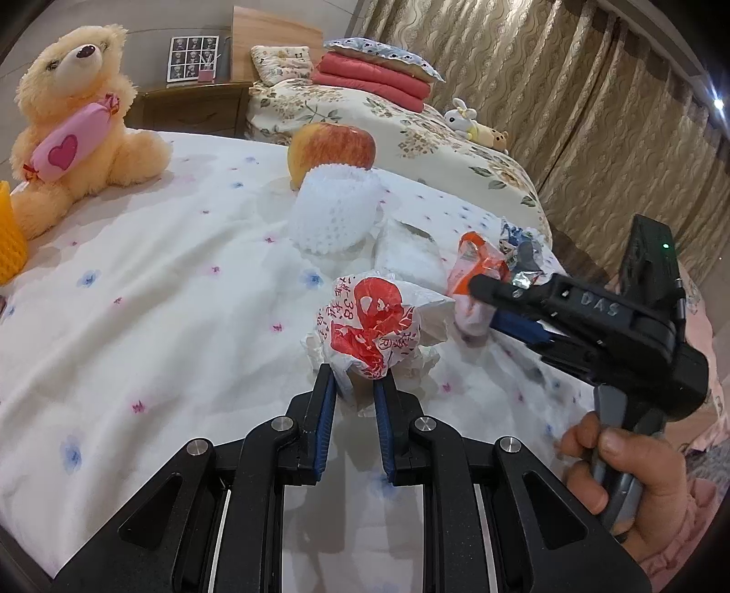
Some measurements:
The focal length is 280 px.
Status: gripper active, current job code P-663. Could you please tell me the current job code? P-663
I need to know: is point column 384, row 152 nearer the camera than the bed at column 160, row 283 is? Reply YES or NO. NO
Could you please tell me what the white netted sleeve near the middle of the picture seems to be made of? It seems to be made of soft plastic foam.
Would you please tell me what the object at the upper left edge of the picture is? It is a light tan teddy bear holding a pink, candy-shaped cushion with a heart on it.
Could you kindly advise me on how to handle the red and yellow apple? Please grip it gently around its sides so that it doesn't bruise or roll away.
